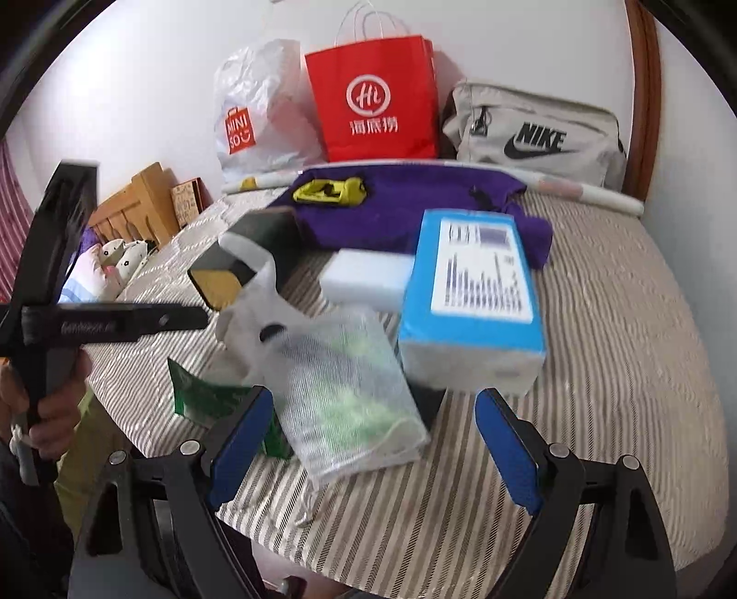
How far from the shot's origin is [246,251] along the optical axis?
236mm

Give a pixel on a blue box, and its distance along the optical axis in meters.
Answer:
(474, 286), 0.176 meters

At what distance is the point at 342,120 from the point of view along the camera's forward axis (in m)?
0.47

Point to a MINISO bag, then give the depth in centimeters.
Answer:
(258, 124), 43.8 centimeters

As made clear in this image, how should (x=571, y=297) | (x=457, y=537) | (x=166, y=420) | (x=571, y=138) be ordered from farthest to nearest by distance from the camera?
(x=571, y=138)
(x=571, y=297)
(x=166, y=420)
(x=457, y=537)

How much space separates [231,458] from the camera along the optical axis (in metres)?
0.07

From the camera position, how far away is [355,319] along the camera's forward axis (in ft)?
0.61

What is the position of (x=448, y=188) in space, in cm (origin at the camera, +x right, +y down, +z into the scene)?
(11.6, -19.6, 40.5)

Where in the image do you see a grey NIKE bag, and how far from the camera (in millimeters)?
(539,134), 350 millimeters

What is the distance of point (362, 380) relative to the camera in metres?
0.17

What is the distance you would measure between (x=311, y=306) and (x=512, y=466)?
0.23m

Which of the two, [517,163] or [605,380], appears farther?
[517,163]

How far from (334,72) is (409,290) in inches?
19.43

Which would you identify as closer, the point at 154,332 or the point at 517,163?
the point at 154,332

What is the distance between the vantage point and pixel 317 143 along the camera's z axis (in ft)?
1.74

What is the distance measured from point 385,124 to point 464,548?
0.60 meters

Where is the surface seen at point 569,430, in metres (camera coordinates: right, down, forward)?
(0.137, 0.082, 0.154)

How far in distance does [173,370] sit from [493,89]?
60.6 cm

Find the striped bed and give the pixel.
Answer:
[621,322]

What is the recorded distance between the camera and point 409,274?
0.24 metres

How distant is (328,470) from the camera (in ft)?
0.47
